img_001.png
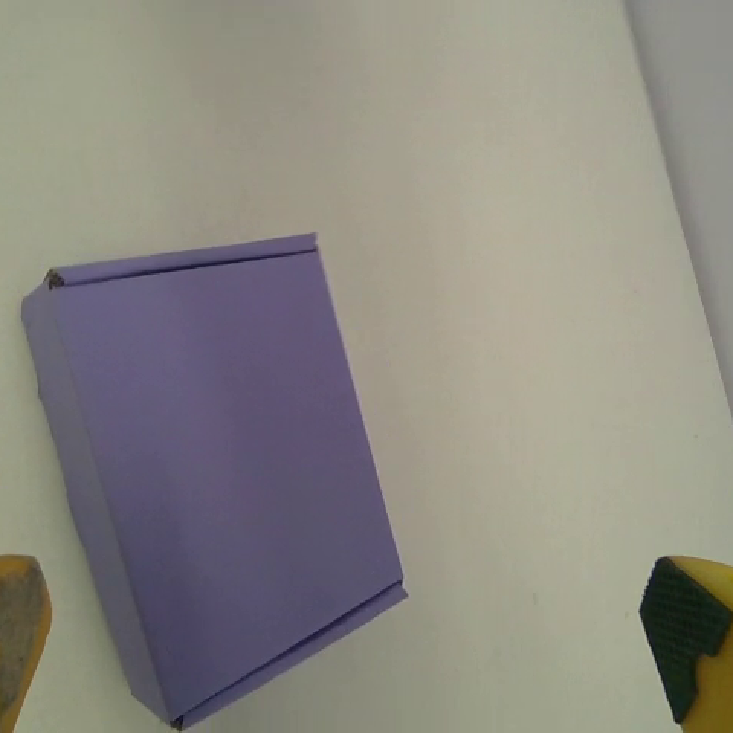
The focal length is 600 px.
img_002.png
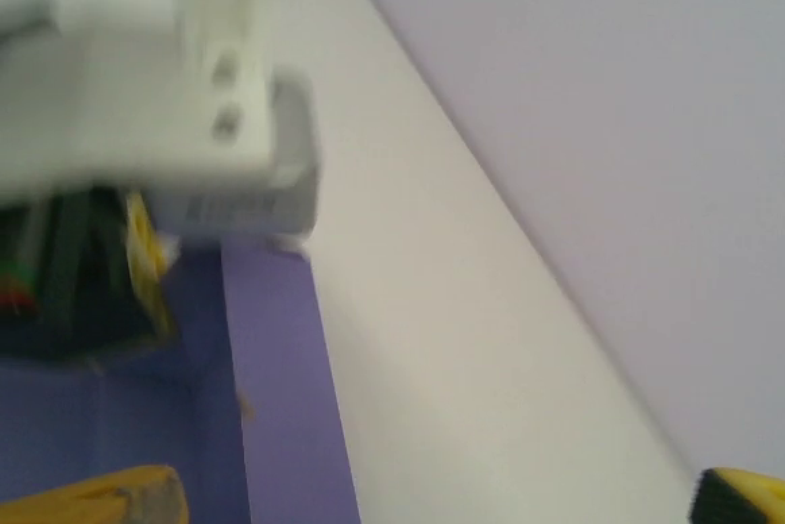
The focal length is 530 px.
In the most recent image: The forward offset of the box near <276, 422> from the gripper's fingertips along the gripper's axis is 2 inches.
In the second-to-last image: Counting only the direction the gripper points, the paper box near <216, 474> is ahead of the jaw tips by 4 inches.
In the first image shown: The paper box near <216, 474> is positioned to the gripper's left.
